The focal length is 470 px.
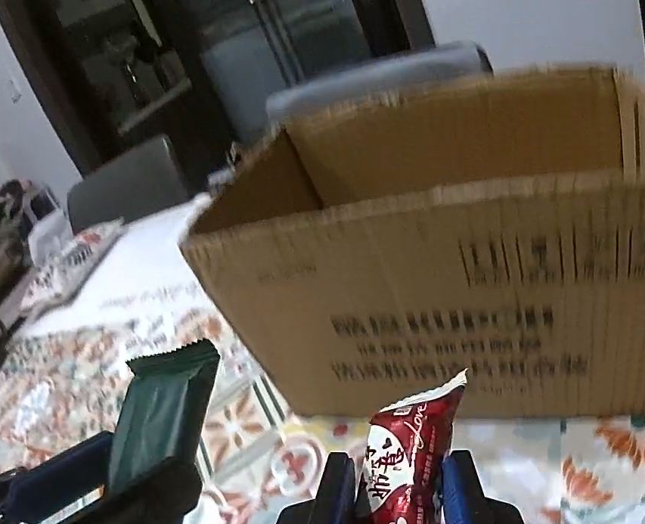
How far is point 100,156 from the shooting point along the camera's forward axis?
1.923 m

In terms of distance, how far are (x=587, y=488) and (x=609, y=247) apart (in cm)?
12.9

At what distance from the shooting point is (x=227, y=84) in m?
1.582

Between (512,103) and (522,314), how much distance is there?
147 mm

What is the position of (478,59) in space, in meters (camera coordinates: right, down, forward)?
(0.198, -0.285, 0.572)

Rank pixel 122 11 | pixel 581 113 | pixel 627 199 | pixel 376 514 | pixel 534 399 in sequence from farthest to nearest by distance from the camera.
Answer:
pixel 122 11, pixel 581 113, pixel 534 399, pixel 627 199, pixel 376 514

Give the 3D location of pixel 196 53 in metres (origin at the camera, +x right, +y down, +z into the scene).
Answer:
(-0.469, -0.758, 1.526)

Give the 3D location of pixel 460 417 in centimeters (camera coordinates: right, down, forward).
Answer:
(7.7, 8.7, 24.4)

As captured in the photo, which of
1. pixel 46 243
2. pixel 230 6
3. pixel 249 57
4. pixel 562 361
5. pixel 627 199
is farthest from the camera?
pixel 249 57

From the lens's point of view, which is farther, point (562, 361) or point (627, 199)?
point (562, 361)

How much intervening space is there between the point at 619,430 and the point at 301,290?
0.598 feet

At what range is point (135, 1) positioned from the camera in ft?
9.737

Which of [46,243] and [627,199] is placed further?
[46,243]

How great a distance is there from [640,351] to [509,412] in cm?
8.4

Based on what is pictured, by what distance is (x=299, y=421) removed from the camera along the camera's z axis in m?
0.302

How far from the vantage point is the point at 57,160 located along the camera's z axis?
186.2cm

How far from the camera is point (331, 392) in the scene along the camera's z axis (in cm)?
26.4

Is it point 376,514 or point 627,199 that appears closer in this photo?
point 376,514

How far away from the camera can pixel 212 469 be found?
300 mm

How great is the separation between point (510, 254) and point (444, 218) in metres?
0.028

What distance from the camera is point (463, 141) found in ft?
0.933

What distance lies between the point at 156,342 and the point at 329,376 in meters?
0.284

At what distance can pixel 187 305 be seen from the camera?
502 millimetres
